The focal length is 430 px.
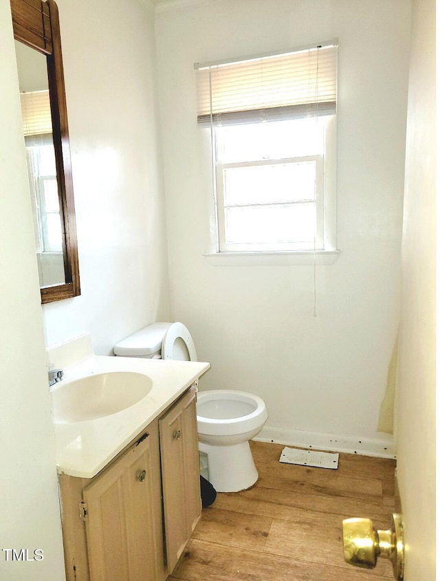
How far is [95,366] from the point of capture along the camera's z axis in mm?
1815

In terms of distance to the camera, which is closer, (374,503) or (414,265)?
(414,265)

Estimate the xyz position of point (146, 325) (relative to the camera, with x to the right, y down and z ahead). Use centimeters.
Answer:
(-43, 20, 251)

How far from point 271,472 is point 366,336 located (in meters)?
0.94

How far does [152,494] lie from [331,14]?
8.07 feet

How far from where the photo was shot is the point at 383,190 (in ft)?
7.63

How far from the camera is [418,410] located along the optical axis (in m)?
0.44

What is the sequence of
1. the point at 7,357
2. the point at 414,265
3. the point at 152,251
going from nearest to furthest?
1. the point at 414,265
2. the point at 7,357
3. the point at 152,251

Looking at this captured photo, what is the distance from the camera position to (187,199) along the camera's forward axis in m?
2.70

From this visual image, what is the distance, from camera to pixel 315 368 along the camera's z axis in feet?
8.56

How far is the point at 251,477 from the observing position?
2297mm

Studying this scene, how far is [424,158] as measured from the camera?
396mm

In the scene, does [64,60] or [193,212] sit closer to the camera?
[64,60]

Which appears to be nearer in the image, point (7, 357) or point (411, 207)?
point (411, 207)

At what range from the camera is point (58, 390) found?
1576mm

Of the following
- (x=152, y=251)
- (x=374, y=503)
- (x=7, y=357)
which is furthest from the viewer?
(x=152, y=251)

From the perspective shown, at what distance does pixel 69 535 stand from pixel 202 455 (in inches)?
50.4

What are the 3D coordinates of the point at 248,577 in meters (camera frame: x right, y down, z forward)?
(0.11, 1.14, 1.70)

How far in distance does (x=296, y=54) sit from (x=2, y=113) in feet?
6.50

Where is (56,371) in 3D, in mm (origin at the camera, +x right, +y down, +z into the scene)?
(-615, 306, 1621)

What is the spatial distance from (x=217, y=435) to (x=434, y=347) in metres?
1.89

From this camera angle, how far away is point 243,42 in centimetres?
245

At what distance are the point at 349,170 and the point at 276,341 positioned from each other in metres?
1.08
